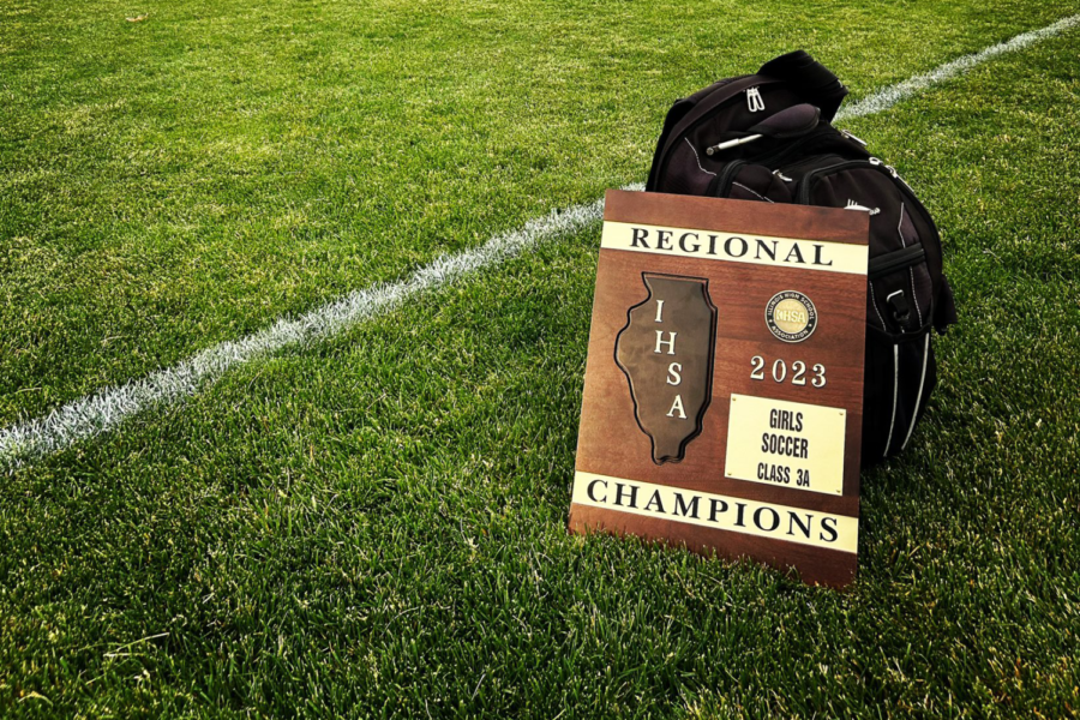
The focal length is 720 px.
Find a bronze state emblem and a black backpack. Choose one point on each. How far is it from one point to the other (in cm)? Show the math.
Bronze state emblem: pixel (669, 361), depth: about 78.8 cm
Black backpack: pixel (829, 173), depth: about 85.1 cm
Difference across the image: about 30.0 cm
Depth difference = 85.1 - 78.8 = 6.3 cm
Straight-line distance = sqrt(difference across the image^2 + depth difference^2) = sqrt(30.0^2 + 6.3^2) = 30.7 cm
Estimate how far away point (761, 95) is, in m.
0.941
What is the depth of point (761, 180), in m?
0.868
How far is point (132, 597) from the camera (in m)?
0.748
